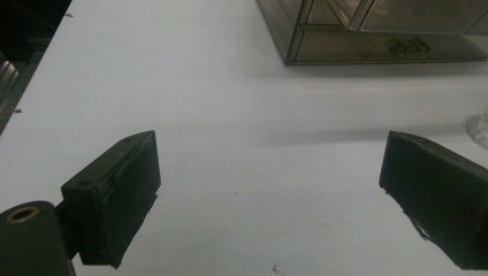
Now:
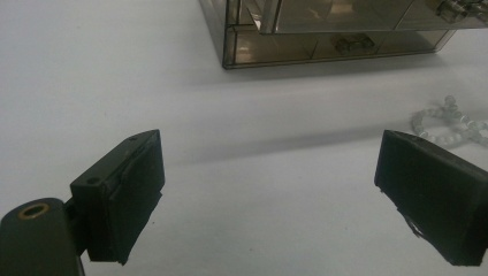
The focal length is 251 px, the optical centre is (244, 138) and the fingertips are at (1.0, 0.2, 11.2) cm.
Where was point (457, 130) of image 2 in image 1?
out of view
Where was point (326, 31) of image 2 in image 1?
[400, 32]
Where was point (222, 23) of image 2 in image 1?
[292, 22]
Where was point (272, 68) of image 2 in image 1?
[328, 67]
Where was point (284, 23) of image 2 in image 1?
[368, 22]
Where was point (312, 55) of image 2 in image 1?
[367, 57]
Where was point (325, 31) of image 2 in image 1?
[399, 32]
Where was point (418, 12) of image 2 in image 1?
out of view
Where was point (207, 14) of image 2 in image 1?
[266, 15]
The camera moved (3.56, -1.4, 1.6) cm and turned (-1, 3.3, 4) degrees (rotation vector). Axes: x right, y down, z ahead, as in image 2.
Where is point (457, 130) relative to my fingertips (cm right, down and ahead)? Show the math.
Match in image 1: out of view, so can't triangulate
Estimated depth ~ 19.4 cm
Right of the camera ~ 16.7 cm
Down from the camera ~ -0.6 cm
From the fingertips = (right, down, depth) - fingertips = (16.7, -0.6, 19.4) - (1.0, 0.2, 11.2) = (15.7, -0.8, 8.2) cm
Between the fingers? no
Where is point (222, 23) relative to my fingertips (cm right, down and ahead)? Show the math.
Match in image 1: (292, 22)
Lens distortion: small
Corrected for the turn = (292, 22) rotated by (1, -3.3, -4) degrees = (269, 15)
Shift in x = 269 - 222 = 47 px
Pixels from centre = 269 - 244 = 25 px
Depth = (focal length * move right - pixels from centre * move ahead) / shift = (251 * 3.56 - 25 * 1.6) / 47 = (893.56 - 40) / 47 = 853.56 / 47 = 18.2 cm
Right of the camera = (x - centre x) * depth / focal length = (222 - 244) * 18.2 / 251 = -1.6 cm
Down from the camera = (y - centre y) * depth / focal length = (23 - 138) * 18.2 / 251 = -8.3 cm
From the fingertips = (right, down, depth) - fingertips = (-1.6, -8.3, 18.2) - (1.0, 0.2, 11.2) = (-2.6, -8.5, 7.0) cm
Between the fingers? no
